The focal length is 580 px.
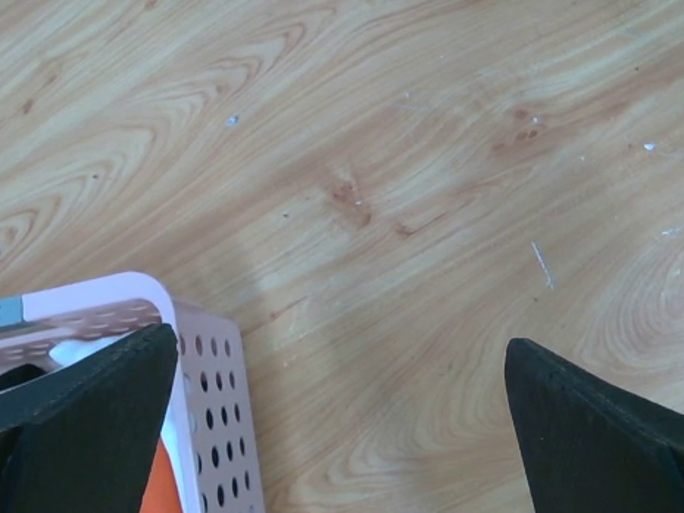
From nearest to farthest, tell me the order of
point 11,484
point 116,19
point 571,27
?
point 11,484
point 571,27
point 116,19

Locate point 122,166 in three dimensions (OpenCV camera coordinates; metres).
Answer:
(-0.123, -0.050, 0.322)

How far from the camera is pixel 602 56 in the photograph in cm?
27.0

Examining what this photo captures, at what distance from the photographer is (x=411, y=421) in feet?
0.859

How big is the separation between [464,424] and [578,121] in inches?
5.86

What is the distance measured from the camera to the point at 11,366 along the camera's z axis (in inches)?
11.70

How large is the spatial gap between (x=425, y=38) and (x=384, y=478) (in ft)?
0.706

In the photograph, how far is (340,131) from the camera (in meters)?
0.295

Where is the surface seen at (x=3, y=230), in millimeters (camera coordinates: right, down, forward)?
(-199, -16, 335)

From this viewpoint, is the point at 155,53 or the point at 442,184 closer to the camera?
the point at 442,184

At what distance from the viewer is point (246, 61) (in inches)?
12.40

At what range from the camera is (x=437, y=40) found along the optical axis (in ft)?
0.954

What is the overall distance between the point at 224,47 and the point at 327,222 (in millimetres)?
118

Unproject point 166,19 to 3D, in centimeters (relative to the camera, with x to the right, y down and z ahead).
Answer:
(-10.1, -13.6, 33.2)

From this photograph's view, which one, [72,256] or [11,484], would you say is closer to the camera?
[11,484]

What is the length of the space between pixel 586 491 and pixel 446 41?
24.2 cm

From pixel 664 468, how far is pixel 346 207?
0.729 ft

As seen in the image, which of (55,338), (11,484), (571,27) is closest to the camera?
(11,484)

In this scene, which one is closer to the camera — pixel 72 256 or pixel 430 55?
pixel 430 55

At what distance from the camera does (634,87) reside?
264 millimetres

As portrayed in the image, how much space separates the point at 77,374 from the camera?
106mm

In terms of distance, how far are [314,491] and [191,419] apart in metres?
0.089

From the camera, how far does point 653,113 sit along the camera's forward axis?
0.260m
